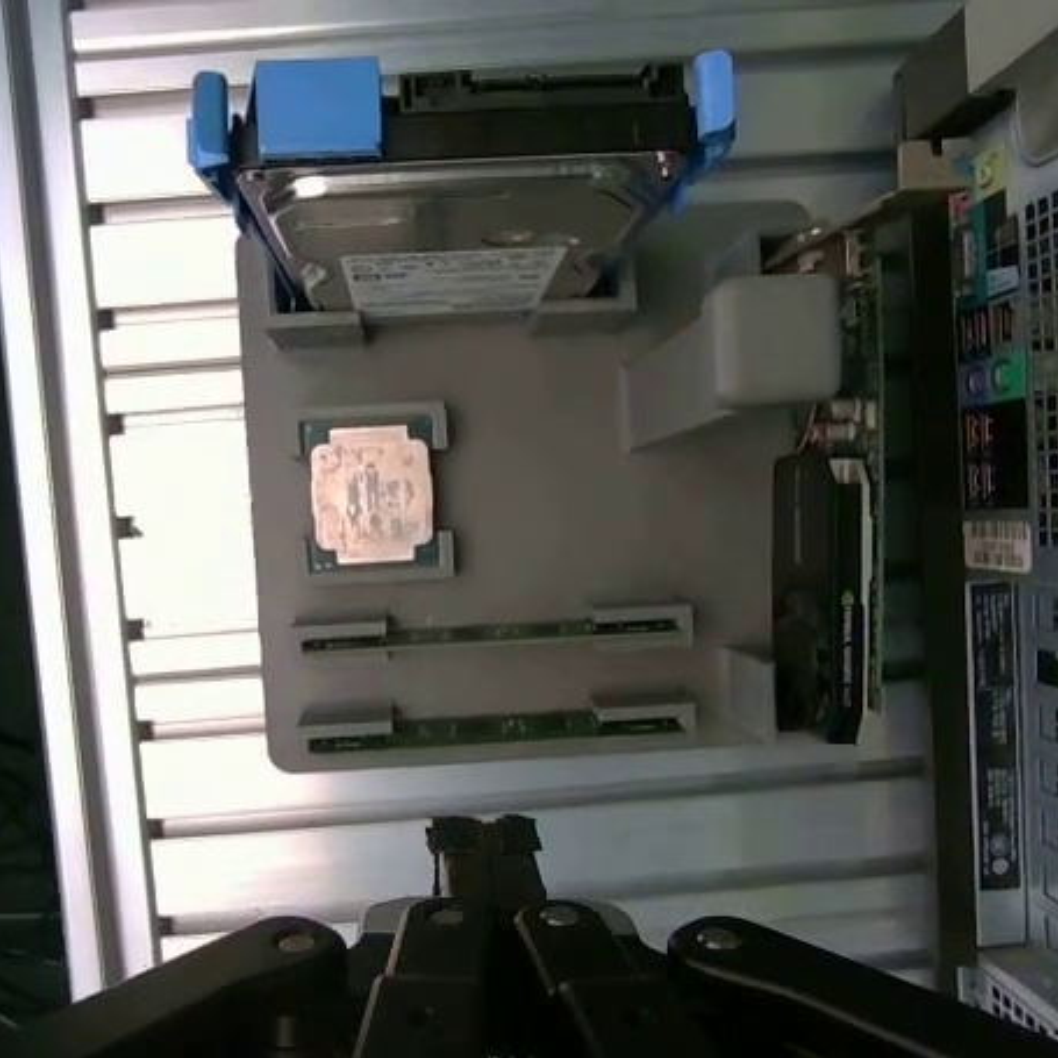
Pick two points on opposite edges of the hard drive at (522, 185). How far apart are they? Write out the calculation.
True size: about 11.1 cm
Edges: (218, 191), (692, 182)
Size in the image = sqrt((692 - 218)^2 + (191 - 182)^2) = 474 px
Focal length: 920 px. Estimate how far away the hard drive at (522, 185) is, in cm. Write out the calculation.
Depth = focal length * true size / size in the image = 920 * 11.1 / 474 = 21.5 cm
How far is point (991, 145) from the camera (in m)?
0.307
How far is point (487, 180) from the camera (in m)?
0.200
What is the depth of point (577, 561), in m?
0.347
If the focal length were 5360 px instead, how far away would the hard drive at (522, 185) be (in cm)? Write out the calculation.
Depth = focal length * true size / size in the image = 5360 * 11.1 / 474 = 125.5 cm
